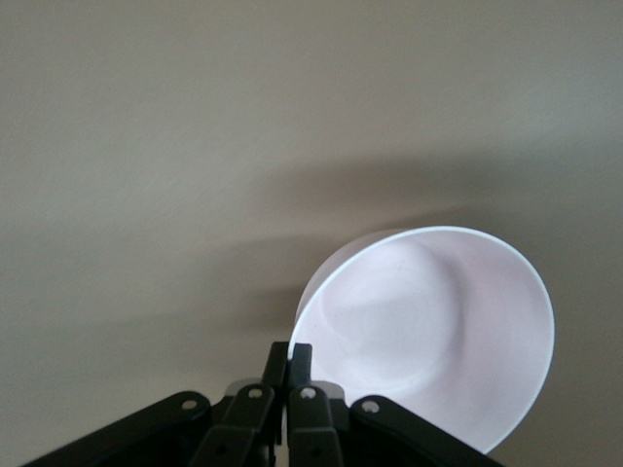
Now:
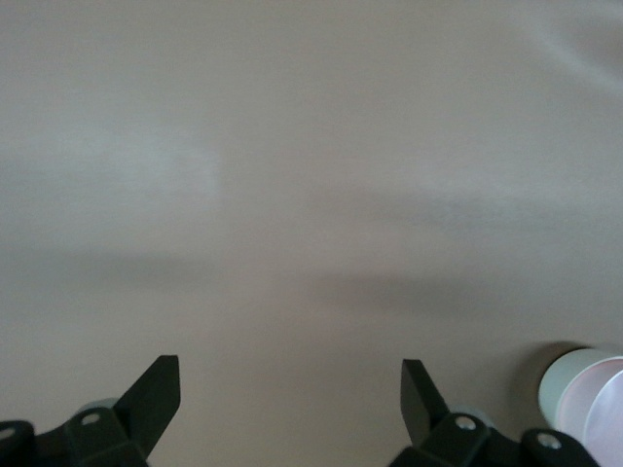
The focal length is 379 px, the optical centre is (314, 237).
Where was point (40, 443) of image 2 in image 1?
on the gripper
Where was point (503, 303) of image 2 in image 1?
out of view
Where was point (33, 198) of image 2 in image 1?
[225, 125]
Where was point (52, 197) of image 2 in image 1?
[253, 117]
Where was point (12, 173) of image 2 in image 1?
[187, 93]
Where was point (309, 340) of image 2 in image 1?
out of view
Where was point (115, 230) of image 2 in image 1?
[357, 145]
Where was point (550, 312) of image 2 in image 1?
out of view
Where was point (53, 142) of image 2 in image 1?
[238, 27]
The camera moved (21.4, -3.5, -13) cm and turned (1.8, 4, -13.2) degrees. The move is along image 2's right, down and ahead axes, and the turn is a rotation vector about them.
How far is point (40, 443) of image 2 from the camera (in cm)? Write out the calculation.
Match in image 1: it moves with the camera, so can't triangulate
Depth ≈ 10.1 cm
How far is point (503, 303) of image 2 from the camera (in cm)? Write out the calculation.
Match in image 1: out of view, so can't triangulate
Depth ≈ 39.2 cm
